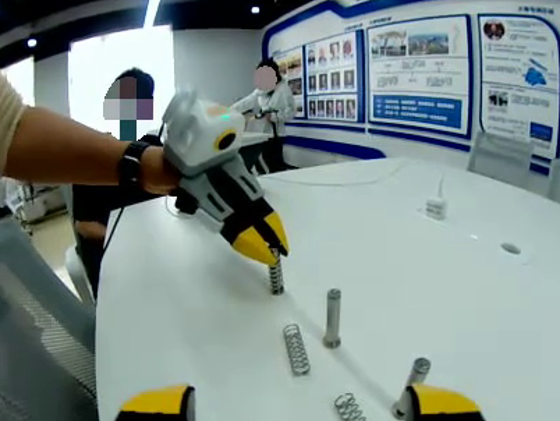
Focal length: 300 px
How much farther into the scene does the surface at [230, 250] lie than the surface at [378, 297] in centimetres? Tell me briefly.
=> About 13.4 centimeters.
Let me know the depth of the surface at [89, 374]. (Unit: centimetres) Answer in a sentence.
=> The surface at [89, 374] sits about 25.3 centimeters away.
Which is nearer to us in this shot, the surface at [485, 106] or the surface at [482, 299]? Tell me briefly.
=> The surface at [482, 299], I think.
